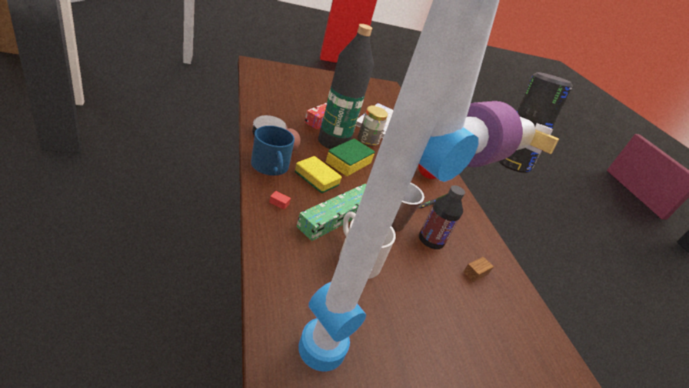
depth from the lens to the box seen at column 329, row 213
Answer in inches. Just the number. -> 32.3
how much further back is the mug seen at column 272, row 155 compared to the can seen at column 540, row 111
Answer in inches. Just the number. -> 13.6
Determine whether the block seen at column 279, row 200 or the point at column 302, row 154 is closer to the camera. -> block seen at column 279, row 200
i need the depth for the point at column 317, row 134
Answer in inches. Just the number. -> 44.5
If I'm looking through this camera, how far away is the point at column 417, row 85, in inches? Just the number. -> 13.9
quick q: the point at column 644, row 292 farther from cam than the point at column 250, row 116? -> yes
